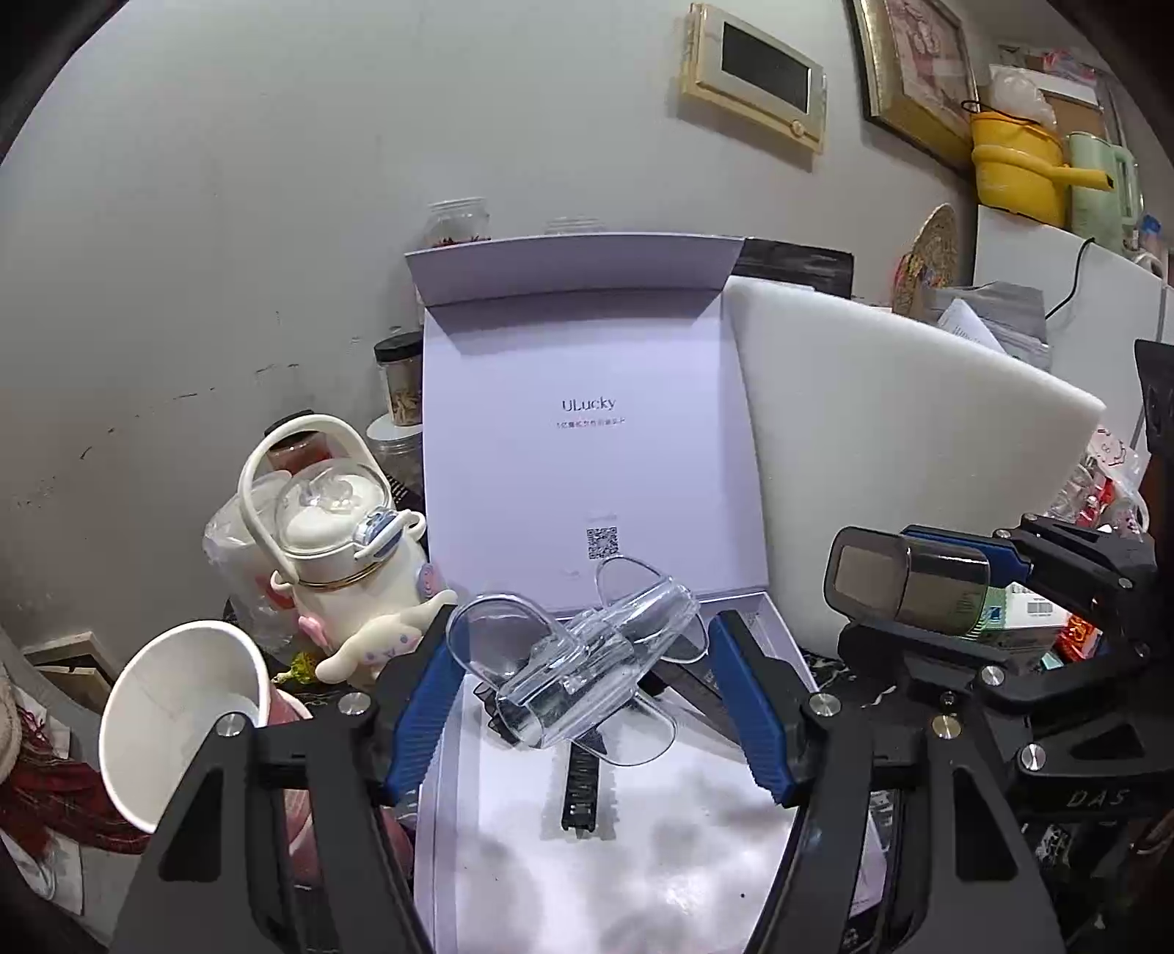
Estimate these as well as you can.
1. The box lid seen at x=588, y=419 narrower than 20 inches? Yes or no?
yes
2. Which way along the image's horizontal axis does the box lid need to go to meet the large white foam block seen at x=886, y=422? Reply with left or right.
right
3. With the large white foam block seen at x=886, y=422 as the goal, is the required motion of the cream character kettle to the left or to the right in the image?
right
